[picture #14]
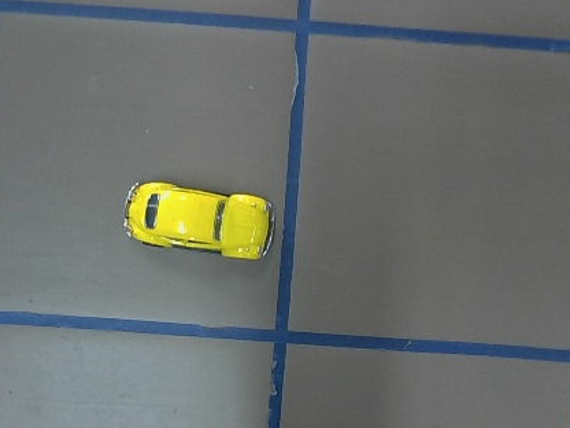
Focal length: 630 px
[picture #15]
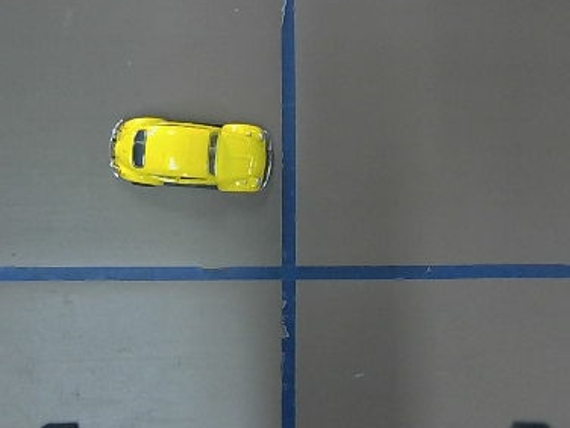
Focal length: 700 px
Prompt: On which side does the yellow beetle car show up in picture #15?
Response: Left.

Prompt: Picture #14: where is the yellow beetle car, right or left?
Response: Left.

